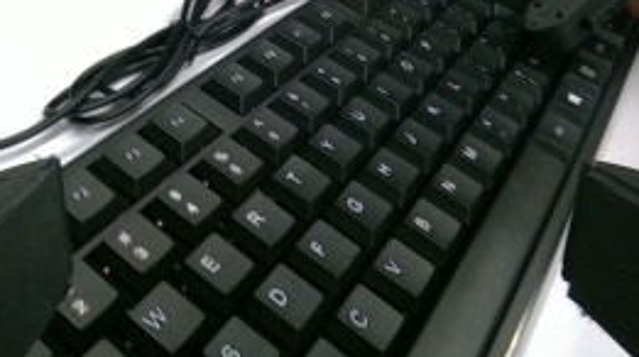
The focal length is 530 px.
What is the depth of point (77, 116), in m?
0.18
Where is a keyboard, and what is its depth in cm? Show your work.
Position in the image: (317, 211)
Edges: (138, 115), (540, 278)
Span in pixels = sqrt((540 - 138)^2 + (278 - 115)^2) = 434 px
Real span ≈ 13.2 cm
Depth = focal length * real span / span in pixels = 530 * 13.2 / 434 = 16.1 cm
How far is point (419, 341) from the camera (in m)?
0.13
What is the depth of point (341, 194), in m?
0.16
